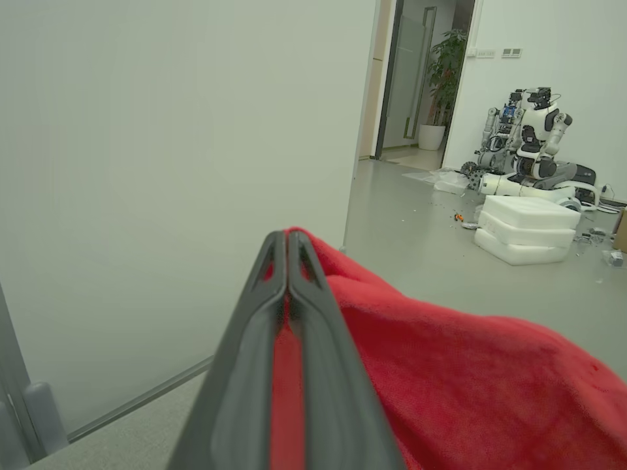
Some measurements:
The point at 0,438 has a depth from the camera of 1.6 ft.
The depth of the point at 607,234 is 7.9 ft.
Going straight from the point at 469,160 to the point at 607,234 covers 5.8 ft.
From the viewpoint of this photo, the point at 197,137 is 2.0 ft away.
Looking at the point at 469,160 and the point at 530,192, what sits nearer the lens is the point at 530,192.
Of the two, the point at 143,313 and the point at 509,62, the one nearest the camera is the point at 143,313.
